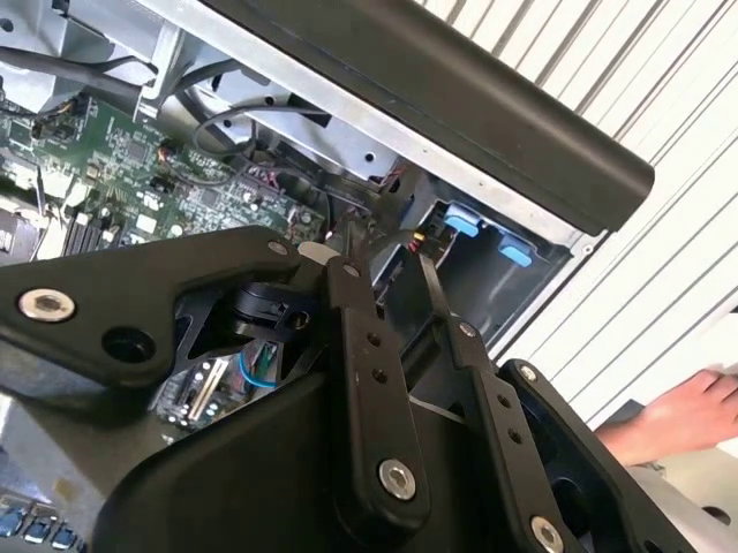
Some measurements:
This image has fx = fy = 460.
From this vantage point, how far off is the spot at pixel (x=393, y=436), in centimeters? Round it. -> 7 cm.
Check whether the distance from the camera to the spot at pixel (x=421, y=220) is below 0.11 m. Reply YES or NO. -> NO.
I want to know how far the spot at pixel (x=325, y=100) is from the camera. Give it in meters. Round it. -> 0.17 m.
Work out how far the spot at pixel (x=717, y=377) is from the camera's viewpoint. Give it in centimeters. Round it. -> 60 cm.
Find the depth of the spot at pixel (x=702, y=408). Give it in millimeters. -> 608 mm.
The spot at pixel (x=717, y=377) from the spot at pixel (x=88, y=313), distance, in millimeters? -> 753 mm.
